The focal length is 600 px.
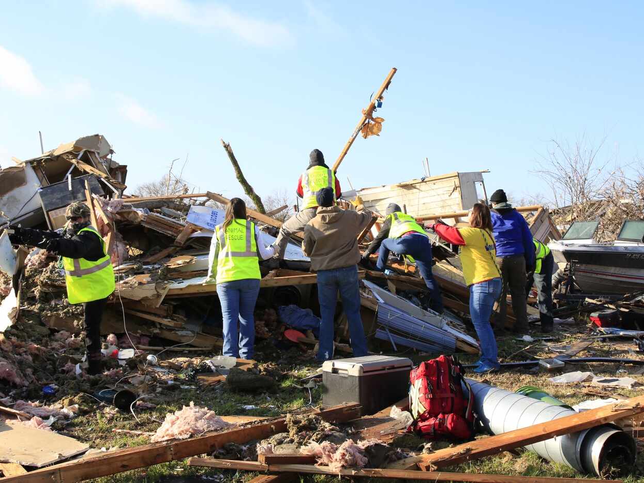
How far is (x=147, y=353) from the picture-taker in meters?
7.04

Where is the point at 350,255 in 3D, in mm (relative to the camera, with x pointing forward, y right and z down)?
(6852, 332, 163)

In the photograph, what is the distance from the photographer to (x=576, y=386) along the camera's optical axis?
236 inches

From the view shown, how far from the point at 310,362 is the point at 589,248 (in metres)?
6.70

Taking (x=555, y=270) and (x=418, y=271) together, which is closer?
(x=418, y=271)

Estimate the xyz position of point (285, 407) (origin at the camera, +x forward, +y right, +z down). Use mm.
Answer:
(5339, -323, 1486)

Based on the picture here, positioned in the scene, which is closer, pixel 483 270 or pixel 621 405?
pixel 621 405

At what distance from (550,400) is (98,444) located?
3.31m

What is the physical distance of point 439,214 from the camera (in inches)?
526

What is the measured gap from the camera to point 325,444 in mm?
3631

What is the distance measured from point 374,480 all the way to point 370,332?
4.53 m

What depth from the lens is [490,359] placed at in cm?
661

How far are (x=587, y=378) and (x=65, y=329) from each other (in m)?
6.02

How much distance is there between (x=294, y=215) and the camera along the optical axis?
7507 millimetres

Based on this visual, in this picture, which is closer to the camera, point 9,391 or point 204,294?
point 9,391

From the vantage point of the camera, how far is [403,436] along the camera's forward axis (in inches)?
175

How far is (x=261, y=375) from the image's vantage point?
587cm

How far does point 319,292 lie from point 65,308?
3.19 meters

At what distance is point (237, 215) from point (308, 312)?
1845 mm

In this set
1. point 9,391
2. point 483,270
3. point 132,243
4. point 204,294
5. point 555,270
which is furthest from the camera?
point 555,270

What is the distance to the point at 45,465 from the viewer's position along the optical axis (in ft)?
11.5

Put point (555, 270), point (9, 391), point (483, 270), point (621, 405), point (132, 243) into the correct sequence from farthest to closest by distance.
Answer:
point (555, 270) → point (132, 243) → point (483, 270) → point (9, 391) → point (621, 405)

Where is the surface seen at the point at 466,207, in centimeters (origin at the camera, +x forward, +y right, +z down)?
(1510, 364, -87)
